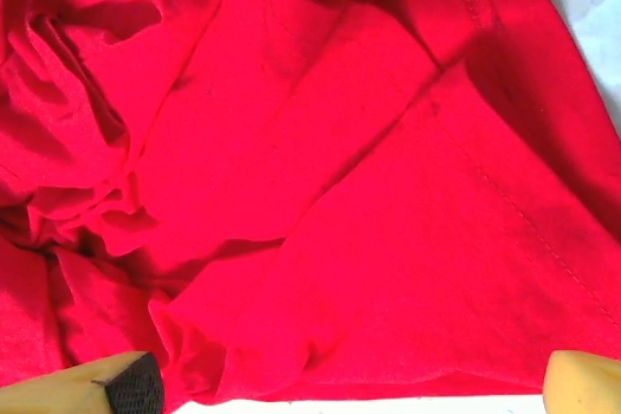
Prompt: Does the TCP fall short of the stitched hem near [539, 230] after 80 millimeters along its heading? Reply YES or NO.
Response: NO

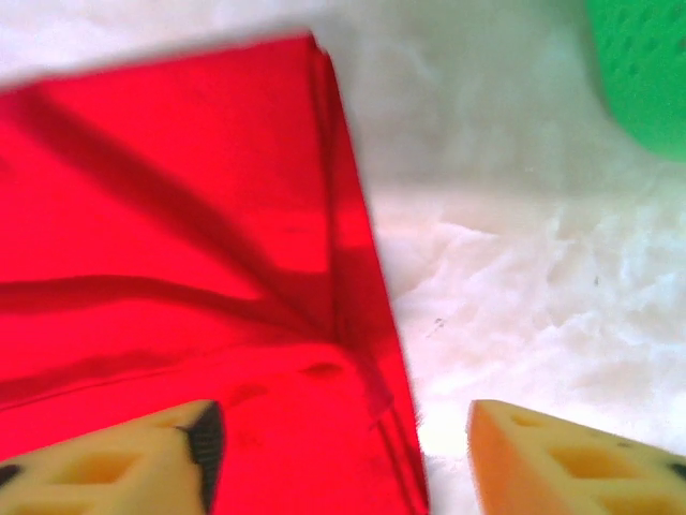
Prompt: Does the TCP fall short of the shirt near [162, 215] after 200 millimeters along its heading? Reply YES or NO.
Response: NO

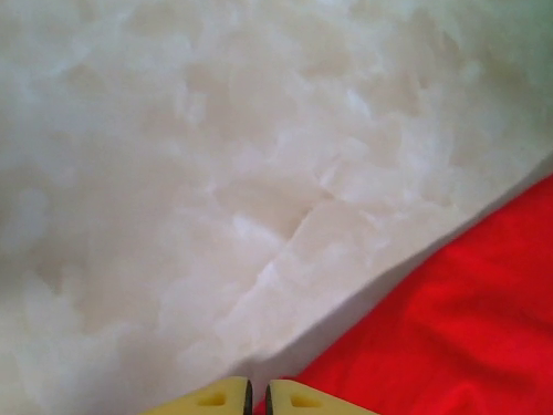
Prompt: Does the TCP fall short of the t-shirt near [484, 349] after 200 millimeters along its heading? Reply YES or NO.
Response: NO

